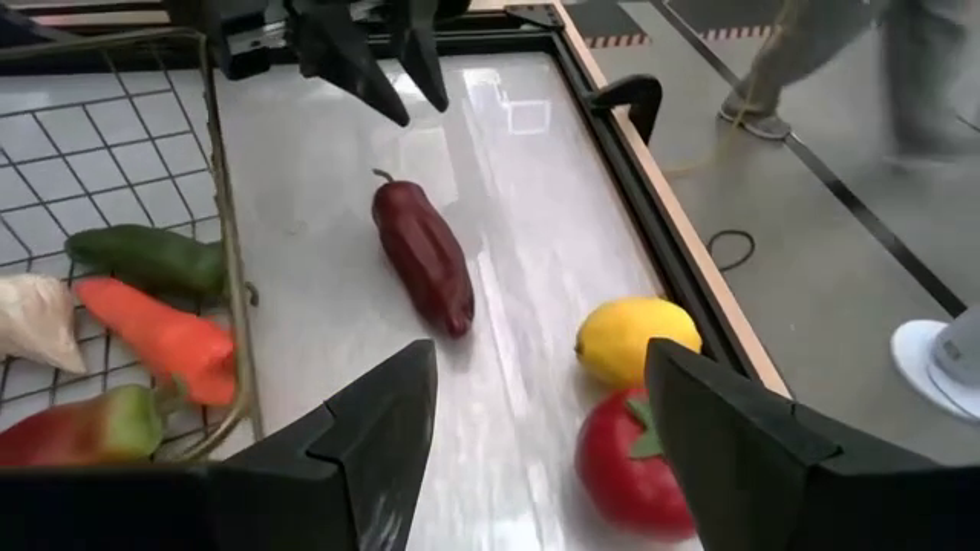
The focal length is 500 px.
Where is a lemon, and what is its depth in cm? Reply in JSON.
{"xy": [631, 320], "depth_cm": 26.4}
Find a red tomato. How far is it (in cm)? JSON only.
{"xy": [631, 484], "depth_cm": 20.3}
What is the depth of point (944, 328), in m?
1.29
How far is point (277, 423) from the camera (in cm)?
27.0
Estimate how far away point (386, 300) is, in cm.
32.7
